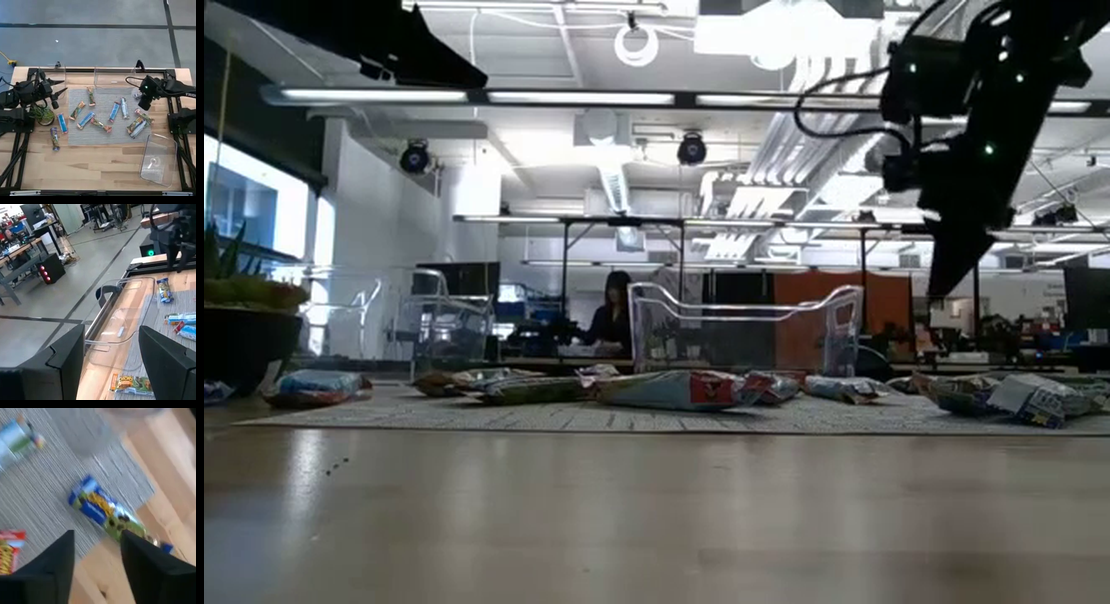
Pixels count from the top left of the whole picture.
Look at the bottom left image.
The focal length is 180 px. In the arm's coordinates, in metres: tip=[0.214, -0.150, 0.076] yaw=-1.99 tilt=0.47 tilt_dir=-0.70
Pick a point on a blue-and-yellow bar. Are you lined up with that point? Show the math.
Blue-and-yellow bar: at (106, 514)
Where the gripper would land: (76, 529)
Error right in the picture ≈ 0.031 m
Error up in the picture ≈ 0.017 m
Picture right, in the arm's axes = (cos(yaw), sin(yaw)) = (cos(-1.99), sin(-1.99)) = (-0.407, -0.913)
Picture up, in the arm's axes = (-sin(yaw), cos(yaw)) = (0.913, -0.407)
Move = error right × picture right + error up × picture up = 0.031 × (-0.407, -0.913) + 0.017 × (0.913, -0.407) = (0.003, -0.035) m
New position = tip + move = (0.214, -0.150) + (0.003, -0.035) = (0.217, -0.185) m
Length of the move = √(0.003² + (-0.035)²) = 0.035 m
Lined up (within 0.02 m)? 0.035 ≥ 0.02, so no
